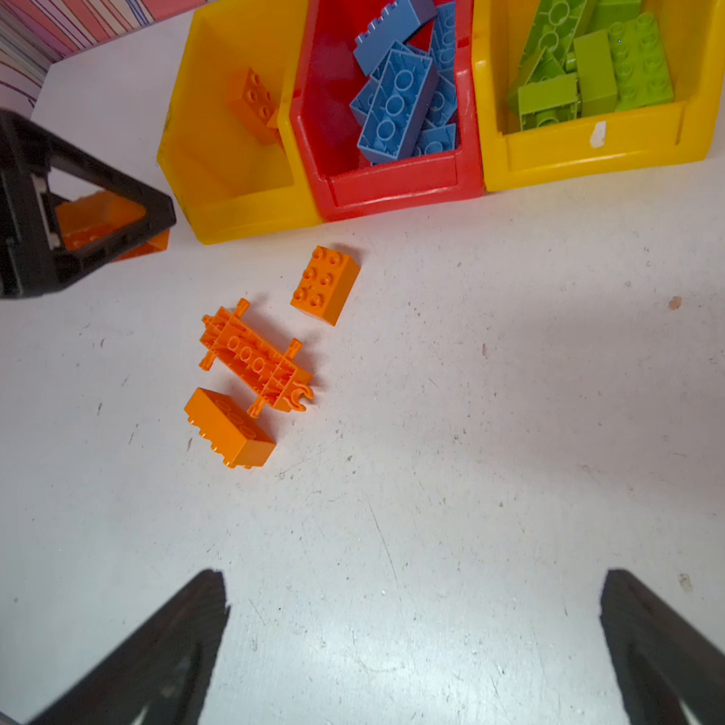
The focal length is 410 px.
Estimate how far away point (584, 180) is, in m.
0.268
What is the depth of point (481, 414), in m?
0.253
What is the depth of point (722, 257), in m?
0.227
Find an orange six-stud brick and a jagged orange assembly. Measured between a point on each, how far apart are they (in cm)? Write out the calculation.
Orange six-stud brick: pixel (324, 284), depth ≈ 29.5 cm
Jagged orange assembly: pixel (257, 358), depth ≈ 29.7 cm
Difference in the image plane ≈ 7.1 cm
Depth difference = 29.7 - 29.5 = 0.2 cm
Distance = √(difference in the image plane² + depth difference²) = √(7.1² + 0.2²) = 7.1 cm
